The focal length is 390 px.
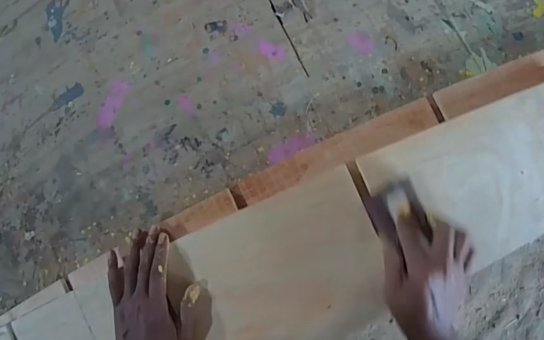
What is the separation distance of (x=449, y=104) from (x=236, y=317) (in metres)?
0.41

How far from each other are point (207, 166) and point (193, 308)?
19.1 cm

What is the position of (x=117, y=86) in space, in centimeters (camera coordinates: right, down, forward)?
(-23.9, -13.1, 56.2)

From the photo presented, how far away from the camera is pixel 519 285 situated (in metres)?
1.24

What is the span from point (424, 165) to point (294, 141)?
176 mm

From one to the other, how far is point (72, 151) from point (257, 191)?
30.3cm

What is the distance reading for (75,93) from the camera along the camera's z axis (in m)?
0.56

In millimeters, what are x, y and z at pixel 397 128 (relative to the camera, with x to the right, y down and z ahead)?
(162, -57, 495)

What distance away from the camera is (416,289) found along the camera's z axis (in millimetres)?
386

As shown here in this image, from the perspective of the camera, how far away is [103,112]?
556 mm

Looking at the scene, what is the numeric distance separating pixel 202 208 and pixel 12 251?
35.8 cm

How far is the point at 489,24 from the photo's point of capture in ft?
1.76

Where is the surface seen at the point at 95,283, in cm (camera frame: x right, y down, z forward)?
(-25.0, 14.7, 48.9)

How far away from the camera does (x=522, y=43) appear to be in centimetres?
52.7

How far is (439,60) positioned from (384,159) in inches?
7.65

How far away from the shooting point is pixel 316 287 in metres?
0.47

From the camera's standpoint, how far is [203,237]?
1.604 ft

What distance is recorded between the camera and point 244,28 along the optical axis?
557 mm
